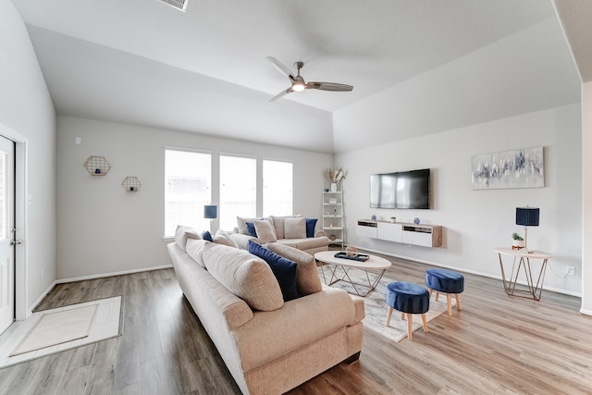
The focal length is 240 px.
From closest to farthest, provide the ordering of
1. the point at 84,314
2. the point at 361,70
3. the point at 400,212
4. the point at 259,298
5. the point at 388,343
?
the point at 259,298, the point at 388,343, the point at 84,314, the point at 361,70, the point at 400,212

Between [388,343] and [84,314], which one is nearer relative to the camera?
[388,343]

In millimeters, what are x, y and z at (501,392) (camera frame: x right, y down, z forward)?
(1484, 1407, 1714)

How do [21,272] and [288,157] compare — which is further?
[288,157]

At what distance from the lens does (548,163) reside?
366 cm

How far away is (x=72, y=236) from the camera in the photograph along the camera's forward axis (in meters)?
4.00

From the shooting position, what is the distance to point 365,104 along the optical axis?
15.6 feet

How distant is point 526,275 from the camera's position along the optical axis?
143 inches

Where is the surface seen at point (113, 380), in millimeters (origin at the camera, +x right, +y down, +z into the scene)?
(-1410, 1413, 1834)

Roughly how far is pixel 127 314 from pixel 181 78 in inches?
132

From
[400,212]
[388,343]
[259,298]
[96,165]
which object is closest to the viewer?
[259,298]

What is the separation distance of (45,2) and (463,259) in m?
6.87

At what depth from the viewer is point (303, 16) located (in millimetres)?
2443

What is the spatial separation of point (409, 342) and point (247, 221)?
144 inches

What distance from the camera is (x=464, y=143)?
4.57 meters

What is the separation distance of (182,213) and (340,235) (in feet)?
14.4

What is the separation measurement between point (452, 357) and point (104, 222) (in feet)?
17.5

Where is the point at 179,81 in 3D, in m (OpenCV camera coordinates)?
(-1.82, -1.81, 3.73)

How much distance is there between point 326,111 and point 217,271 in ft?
14.4

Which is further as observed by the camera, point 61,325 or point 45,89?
point 45,89

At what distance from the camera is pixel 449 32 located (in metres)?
2.68

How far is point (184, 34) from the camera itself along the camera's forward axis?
8.93 feet

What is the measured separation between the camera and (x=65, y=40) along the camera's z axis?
2.85 meters
